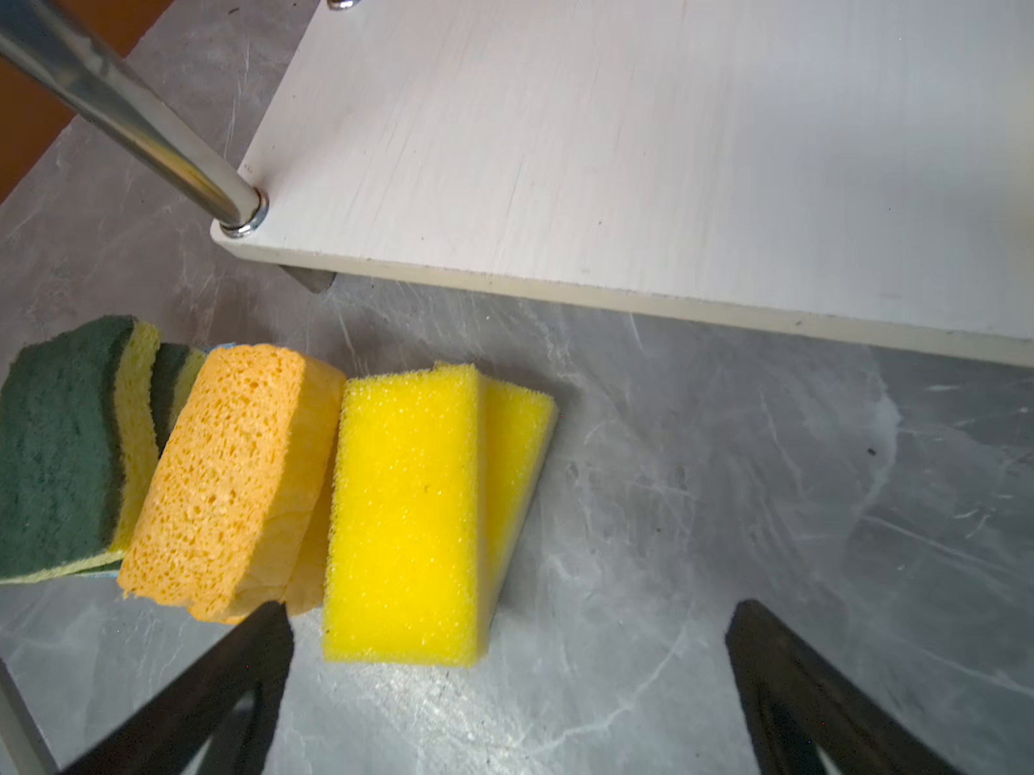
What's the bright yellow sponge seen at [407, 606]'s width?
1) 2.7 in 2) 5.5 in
1)
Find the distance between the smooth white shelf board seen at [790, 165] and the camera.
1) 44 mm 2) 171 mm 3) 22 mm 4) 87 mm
2)
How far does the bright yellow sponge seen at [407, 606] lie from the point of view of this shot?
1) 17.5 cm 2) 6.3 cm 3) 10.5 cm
1)
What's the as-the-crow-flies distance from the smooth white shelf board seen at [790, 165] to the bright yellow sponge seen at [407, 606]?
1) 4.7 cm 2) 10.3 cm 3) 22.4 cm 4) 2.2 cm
3)
